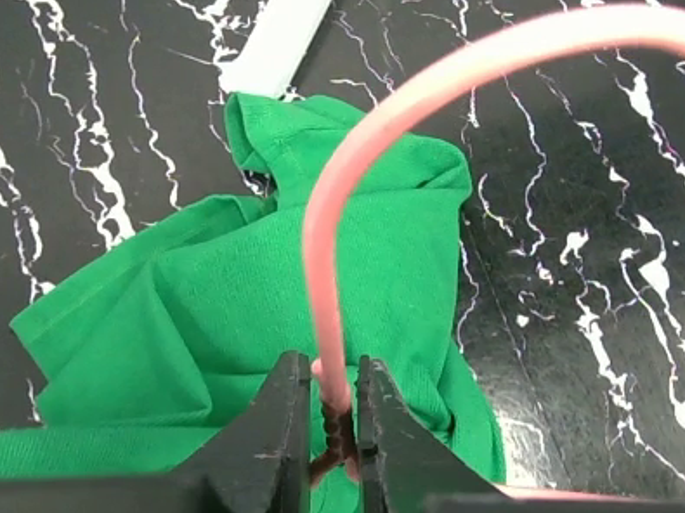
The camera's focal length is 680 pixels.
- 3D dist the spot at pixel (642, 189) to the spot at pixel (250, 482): 36.8 cm
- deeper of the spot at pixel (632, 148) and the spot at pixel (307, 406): the spot at pixel (632, 148)
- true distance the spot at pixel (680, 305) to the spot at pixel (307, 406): 31.6 cm
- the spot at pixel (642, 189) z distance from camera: 39.1 cm
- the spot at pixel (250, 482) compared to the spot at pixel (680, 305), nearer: the spot at pixel (250, 482)
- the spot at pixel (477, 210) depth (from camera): 39.5 cm
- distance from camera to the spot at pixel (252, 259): 35.0 cm
